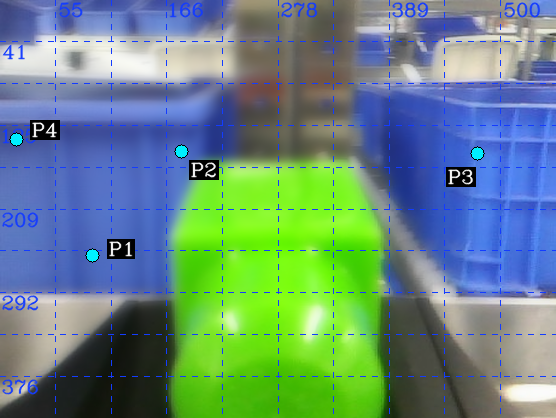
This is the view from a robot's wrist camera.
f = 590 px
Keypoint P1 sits 46.7 cm from the camera.
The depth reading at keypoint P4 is 43.4 cm.
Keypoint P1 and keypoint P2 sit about 11.0 cm from each other.
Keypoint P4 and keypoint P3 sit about 36.4 cm from each other.
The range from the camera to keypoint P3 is 49.7 cm.
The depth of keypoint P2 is 44.4 cm.
